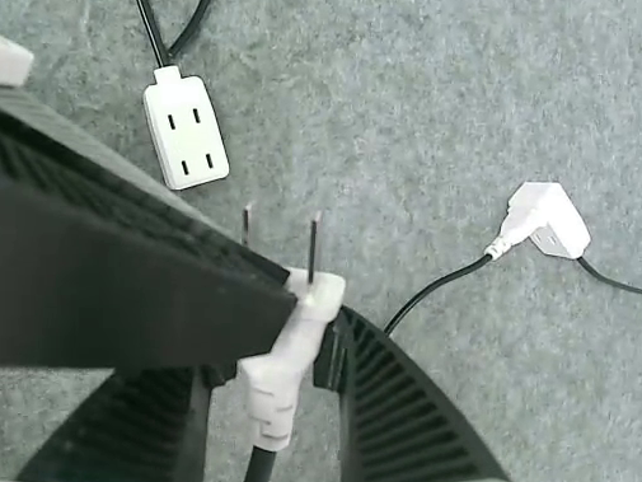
Q: Determine whether the point at (412, 441) or the held plug at (293, 336) is closer to the camera.
A: The point at (412, 441).
Q: Which of the two, the point at (412, 241) or the point at (5, 28), is further from the camera?
A: The point at (412, 241).
Q: Distance of the point at (14, 411) from the lens?
A: 0.268 m.
Q: Need depth of the point at (598, 132) from the camera.
A: 0.383 m.
